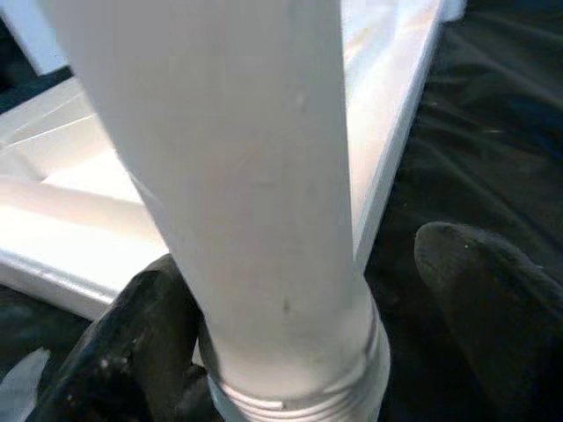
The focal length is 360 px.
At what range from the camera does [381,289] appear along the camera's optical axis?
0.135 m

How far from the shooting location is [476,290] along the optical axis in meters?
0.073

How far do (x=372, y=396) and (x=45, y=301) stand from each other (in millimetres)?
136

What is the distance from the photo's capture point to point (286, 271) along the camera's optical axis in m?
0.057

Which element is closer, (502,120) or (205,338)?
(205,338)

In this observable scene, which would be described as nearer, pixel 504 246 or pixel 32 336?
pixel 504 246

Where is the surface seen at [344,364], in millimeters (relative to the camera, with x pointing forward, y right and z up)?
(70, 12, -31)

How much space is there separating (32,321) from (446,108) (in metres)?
0.285

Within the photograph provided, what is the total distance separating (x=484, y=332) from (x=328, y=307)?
0.107 ft

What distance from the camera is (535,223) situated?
16.6 centimetres

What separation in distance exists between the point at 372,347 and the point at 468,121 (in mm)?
226

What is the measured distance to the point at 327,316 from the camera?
0.067m

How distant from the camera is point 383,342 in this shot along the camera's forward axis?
8.6 cm

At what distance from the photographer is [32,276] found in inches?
5.42

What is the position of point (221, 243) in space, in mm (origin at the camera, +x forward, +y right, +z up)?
(55, -9, -6)

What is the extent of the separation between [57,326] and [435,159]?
0.209m

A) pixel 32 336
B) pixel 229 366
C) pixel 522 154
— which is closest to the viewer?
pixel 229 366

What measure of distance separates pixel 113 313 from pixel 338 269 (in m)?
0.042

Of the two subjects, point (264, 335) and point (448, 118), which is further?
point (448, 118)

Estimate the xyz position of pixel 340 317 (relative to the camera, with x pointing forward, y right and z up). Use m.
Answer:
(0.070, 0.012, -0.022)

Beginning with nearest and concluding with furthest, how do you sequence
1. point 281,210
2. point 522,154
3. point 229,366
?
point 281,210 → point 229,366 → point 522,154

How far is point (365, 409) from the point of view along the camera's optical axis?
73mm

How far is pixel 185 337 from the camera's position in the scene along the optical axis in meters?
0.074
